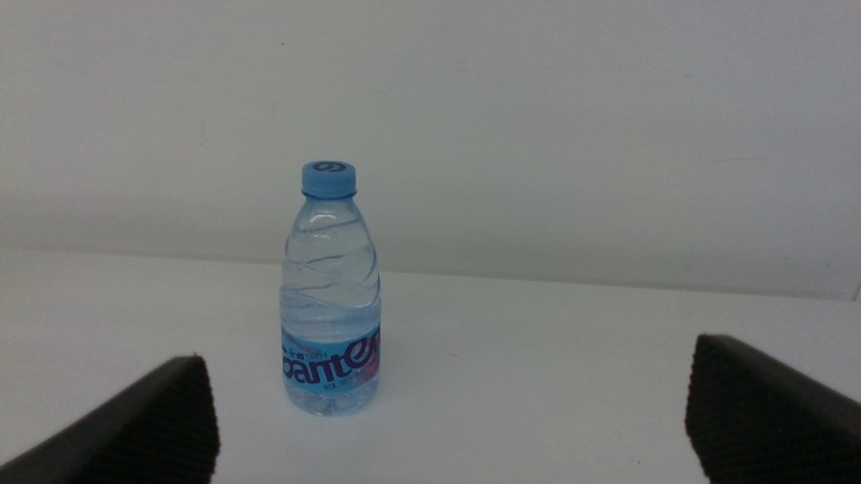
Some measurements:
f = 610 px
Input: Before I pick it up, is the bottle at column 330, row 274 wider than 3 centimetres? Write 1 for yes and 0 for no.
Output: 1
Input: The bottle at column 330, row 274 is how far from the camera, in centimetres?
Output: 36 centimetres.
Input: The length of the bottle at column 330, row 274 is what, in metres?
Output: 0.16 metres.
